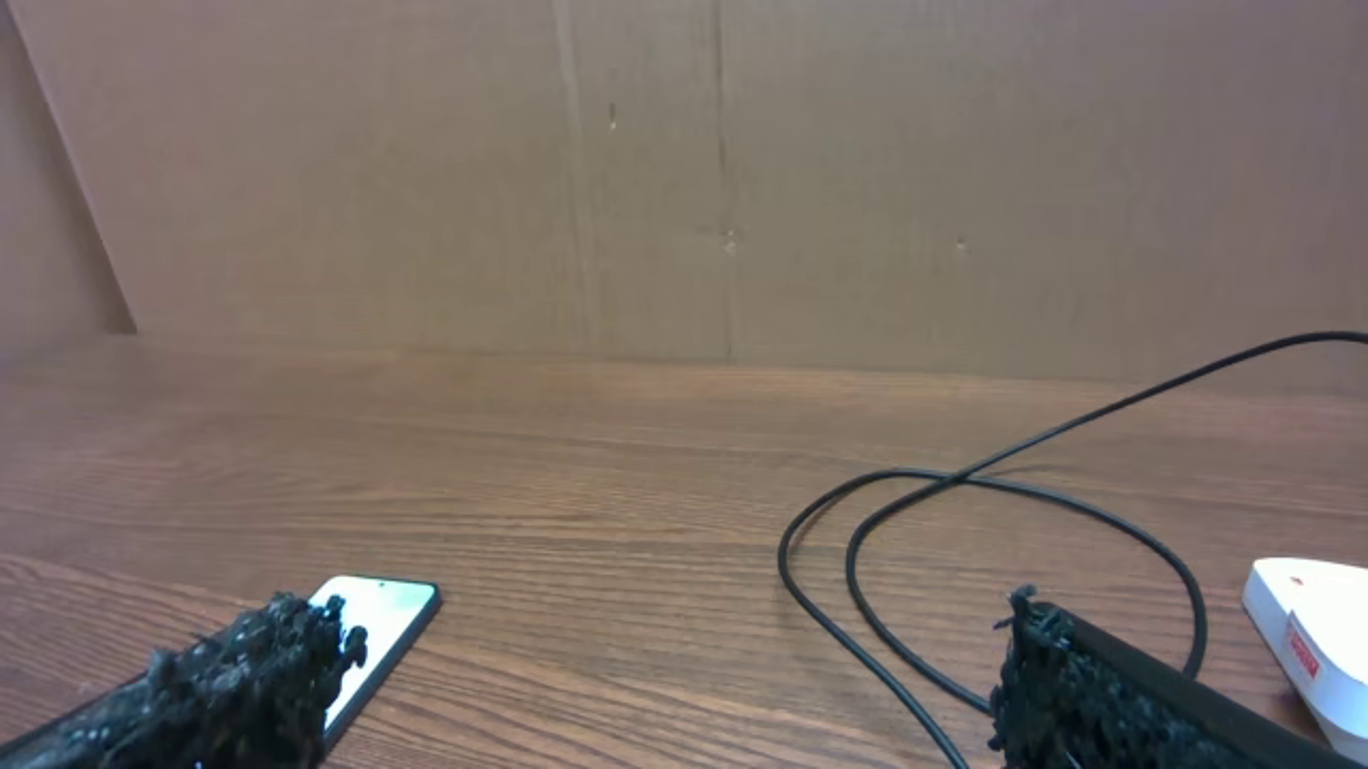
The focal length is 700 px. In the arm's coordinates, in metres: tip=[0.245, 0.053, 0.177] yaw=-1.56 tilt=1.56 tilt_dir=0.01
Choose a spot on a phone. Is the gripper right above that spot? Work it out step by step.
Phone: at (392, 605)
Spot straight below the gripper: below the image
Error right in the image ~ -0.173 m
Error up in the image ~ 0.218 m
Image right, in the arm's axes = (cos(yaw), sin(yaw)) = (cos(-1.56), sin(-1.56)) = (0.011, -1.000)
Image up, in the arm's axes = (-sin(yaw), cos(yaw)) = (1.000, 0.011)
Move = error right * image right + error up * image up = -0.173 * (0.011, -1.000) + 0.218 * (1.000, 0.011) = (0.216, 0.175) m
Target = tip + move = (0.245, 0.053) + (0.216, 0.175) = (0.461, 0.228) m
Distance to move = sqrt(0.216**2 + 0.175**2) = 0.278 m
Lined up (within 0.02 m)? 0.278 >= 0.02, so no
